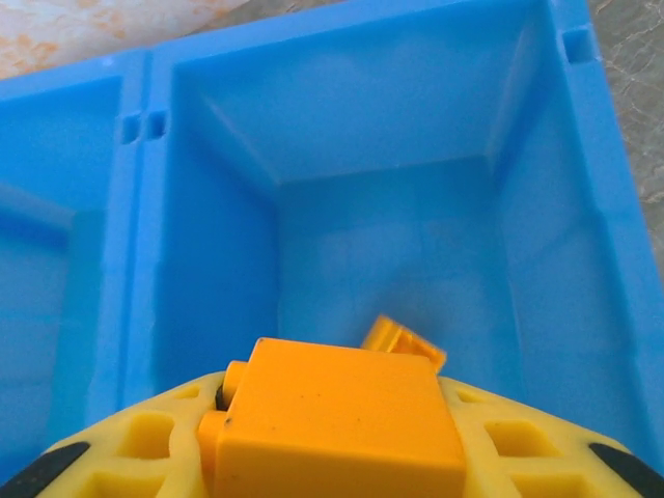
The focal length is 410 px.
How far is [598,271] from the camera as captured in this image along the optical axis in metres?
0.113

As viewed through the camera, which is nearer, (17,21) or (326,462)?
(326,462)

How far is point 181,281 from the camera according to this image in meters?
0.145

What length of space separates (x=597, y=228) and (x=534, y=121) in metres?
0.055

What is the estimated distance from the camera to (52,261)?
262mm

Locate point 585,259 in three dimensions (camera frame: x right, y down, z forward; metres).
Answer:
(0.074, 0.004, 0.120)

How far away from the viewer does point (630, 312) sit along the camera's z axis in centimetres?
10.0

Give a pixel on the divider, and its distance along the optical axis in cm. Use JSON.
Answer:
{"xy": [140, 197], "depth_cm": 14.1}

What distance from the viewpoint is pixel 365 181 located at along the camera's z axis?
0.240m

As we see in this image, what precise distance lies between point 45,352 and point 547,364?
28.2 centimetres

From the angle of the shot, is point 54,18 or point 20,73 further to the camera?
point 20,73

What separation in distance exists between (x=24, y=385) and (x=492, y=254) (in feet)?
0.913

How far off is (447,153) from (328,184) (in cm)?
7.1

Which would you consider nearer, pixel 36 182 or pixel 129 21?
pixel 36 182

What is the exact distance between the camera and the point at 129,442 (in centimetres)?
6.4

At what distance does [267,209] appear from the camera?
23.3 cm

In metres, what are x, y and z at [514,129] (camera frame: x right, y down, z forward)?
(0.076, -0.050, 0.173)

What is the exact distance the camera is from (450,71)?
6.40 inches
